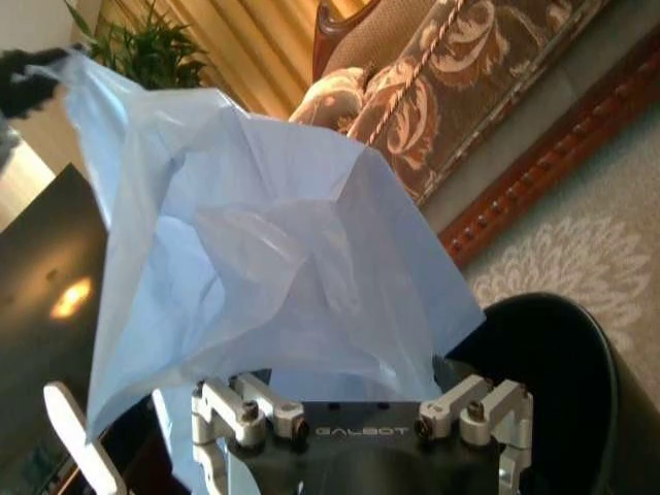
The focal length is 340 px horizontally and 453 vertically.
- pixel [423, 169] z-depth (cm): 74.5
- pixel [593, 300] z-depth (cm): 58.2
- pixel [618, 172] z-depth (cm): 69.6
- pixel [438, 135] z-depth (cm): 71.2
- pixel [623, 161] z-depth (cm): 70.1
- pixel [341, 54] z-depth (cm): 161.9
